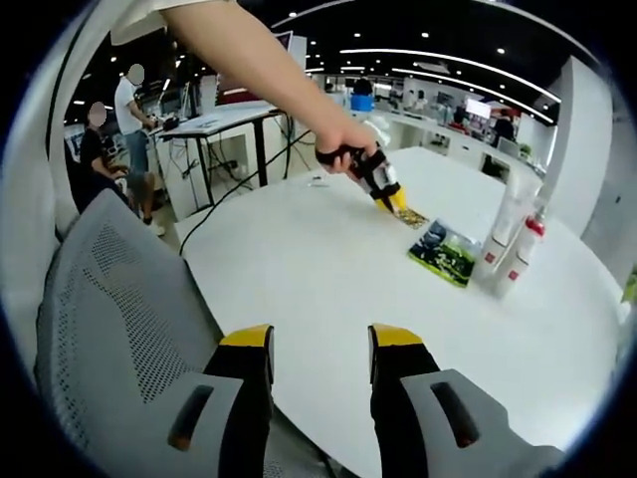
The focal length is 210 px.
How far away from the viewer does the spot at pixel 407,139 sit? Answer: about 274.7 cm
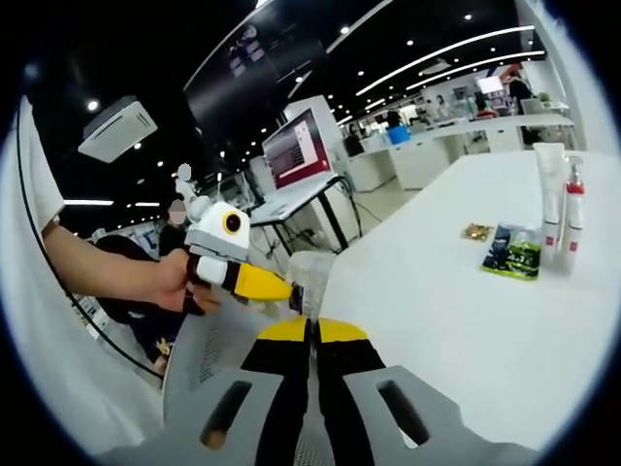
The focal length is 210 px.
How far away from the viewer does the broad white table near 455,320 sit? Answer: about 21.6 cm
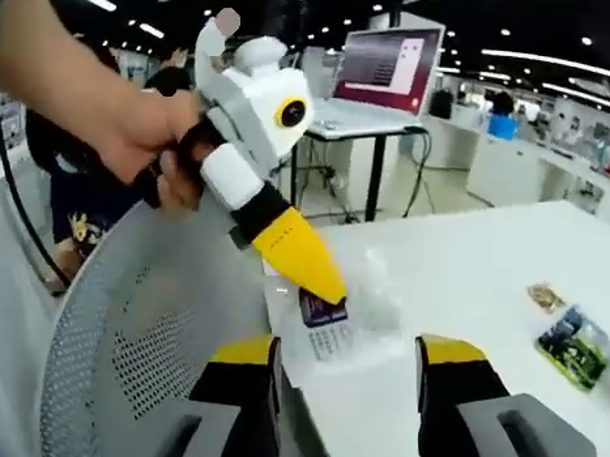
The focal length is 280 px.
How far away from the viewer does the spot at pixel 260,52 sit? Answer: about 16.5 cm
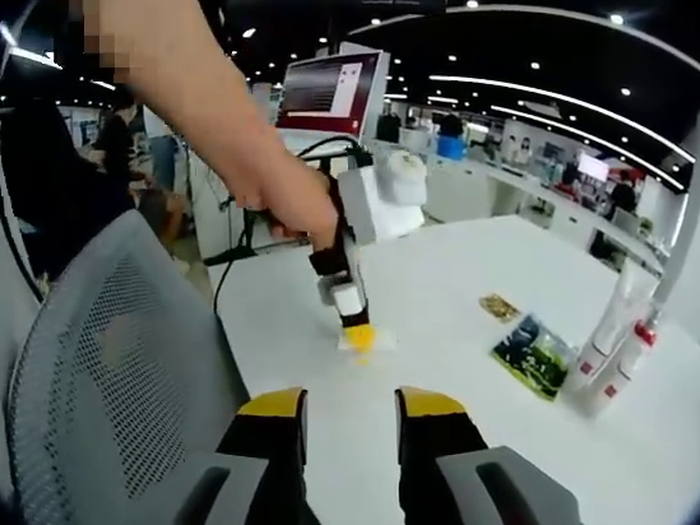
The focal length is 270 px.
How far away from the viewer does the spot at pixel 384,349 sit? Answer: about 31.2 cm
